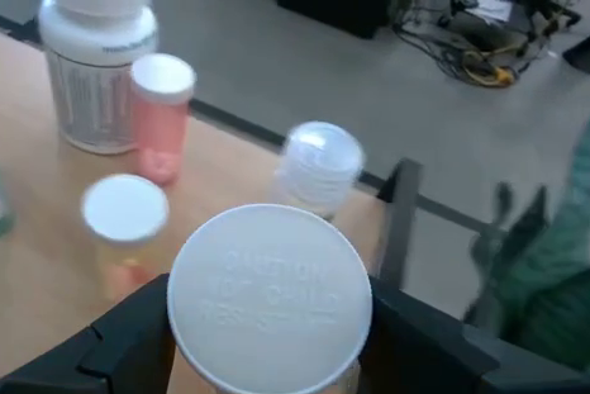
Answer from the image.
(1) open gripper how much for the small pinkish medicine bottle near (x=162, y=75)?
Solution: Approximately 2.4 centimetres
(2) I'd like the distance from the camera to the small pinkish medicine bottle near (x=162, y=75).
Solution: Approximately 17.3 centimetres
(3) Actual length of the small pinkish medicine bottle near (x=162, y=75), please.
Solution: Approximately 6.4 centimetres
